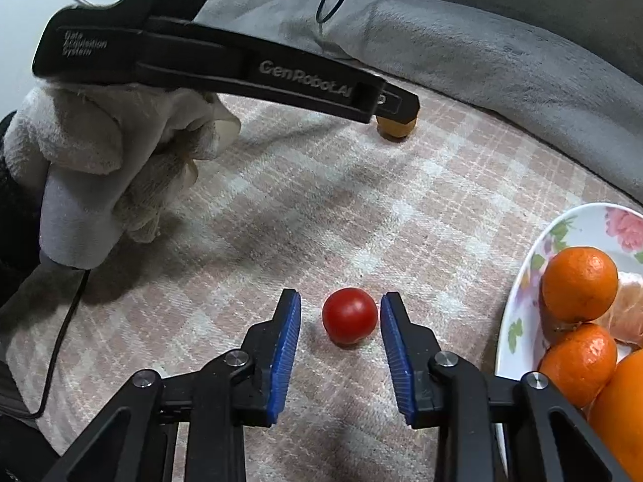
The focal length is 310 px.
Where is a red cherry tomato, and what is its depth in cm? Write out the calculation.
Position in the image: (349, 311)
Endpoints: (337, 290), (361, 339)
Apparent size = sqrt((361 - 337)^2 + (339 - 290)^2) = 55 px
Real size: about 2.4 cm
Distance from the camera = focal length * real size / apparent size = 310 * 2.4 / 55 = 13.5 cm
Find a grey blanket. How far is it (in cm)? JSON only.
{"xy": [517, 79], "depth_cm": 18.5}
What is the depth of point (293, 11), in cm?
26.4
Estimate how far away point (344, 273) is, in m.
0.16
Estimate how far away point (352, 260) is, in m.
0.17
